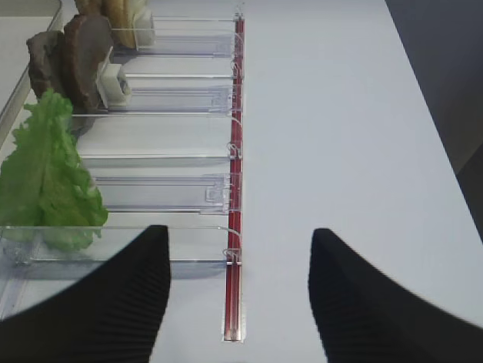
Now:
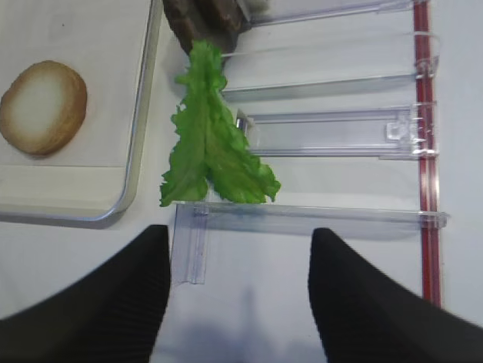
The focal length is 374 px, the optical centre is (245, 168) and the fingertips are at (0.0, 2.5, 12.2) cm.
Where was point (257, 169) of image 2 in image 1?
[86, 188]
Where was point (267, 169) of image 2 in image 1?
[95, 191]
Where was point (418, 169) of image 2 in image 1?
[227, 221]
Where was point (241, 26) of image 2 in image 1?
[99, 108]
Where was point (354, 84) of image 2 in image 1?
[185, 160]
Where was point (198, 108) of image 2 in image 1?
[42, 138]
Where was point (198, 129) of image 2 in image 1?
[38, 158]
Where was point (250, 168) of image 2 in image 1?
[80, 190]
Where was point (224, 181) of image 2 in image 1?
[55, 223]
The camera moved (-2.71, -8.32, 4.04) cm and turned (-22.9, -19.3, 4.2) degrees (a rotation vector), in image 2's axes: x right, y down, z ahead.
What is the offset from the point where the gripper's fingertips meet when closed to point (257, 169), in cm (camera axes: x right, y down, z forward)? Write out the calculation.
Match in image 1: (86, 188)
Lens distortion: small
With the camera's turn undone = (86, 188) rotated by (22.9, 19.3, -4.2) degrees = (214, 44)
Parallax in y = 44 - 169 = -125 px
Pixels from centre = 44 - 168 = -124 px
Depth = (focal length · move down - pixels from centre · move ahead) / parallax = (374 · (-8.32) - (-124) · 4.04) / (-125) = (-3111.68 - (-500.96)) / (-125) = -2610.72 / (-125) = 20.9 cm
Right of the camera = (x - centre x) · depth / focal length = (257 - 245) · 20.9 / 374 = 0.7 cm
Down from the camera = (y - centre y) · depth / focal length = (169 - 168) · 20.9 / 374 = 0.1 cm
From the fingertips = (right, down, depth) - fingertips = (0.7, 0.1, 20.9) - (0.0, 2.5, 12.2) = (0.7, -2.4, 8.7) cm
Between the fingers? no
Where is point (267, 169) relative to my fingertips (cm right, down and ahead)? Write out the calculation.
Match in image 1: (95, 191)
Lens distortion: small
With the camera's turn undone = (95, 191) rotated by (22.9, 19.3, -4.2) degrees = (222, 46)
Parallax in y = 46 - 169 = -123 px
Pixels from centre = 46 - 168 = -122 px
Depth = (focal length · move down - pixels from centre · move ahead) / parallax = (374 · (-8.32) - (-122) · 4.04) / (-123) = (-3111.68 - (-492.88)) / (-123) = -2618.8 / (-123) = 21.3 cm
Right of the camera = (x - centre x) · depth / focal length = (267 - 245) · 21.3 / 374 = 1.3 cm
Down from the camera = (y - centre y) · depth / focal length = (169 - 168) · 21.3 / 374 = 0.1 cm
From the fingertips = (right, down, depth) - fingertips = (1.3, 0.1, 21.3) - (0.0, 2.5, 12.2) = (1.3, -2.4, 9.1) cm
Between the fingers? no
